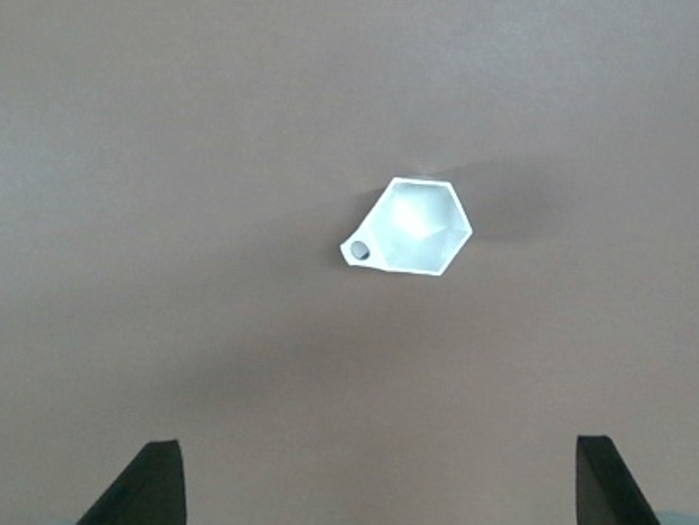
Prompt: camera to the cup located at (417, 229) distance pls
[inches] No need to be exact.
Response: 24 inches

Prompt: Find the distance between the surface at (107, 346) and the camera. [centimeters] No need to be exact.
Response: 71 centimeters

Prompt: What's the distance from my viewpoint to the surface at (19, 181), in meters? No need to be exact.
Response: 0.68 meters

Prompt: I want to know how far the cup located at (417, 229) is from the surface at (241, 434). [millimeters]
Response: 287 millimeters

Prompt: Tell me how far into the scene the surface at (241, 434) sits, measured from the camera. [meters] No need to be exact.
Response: 0.71 meters

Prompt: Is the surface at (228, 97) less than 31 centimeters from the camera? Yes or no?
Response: no

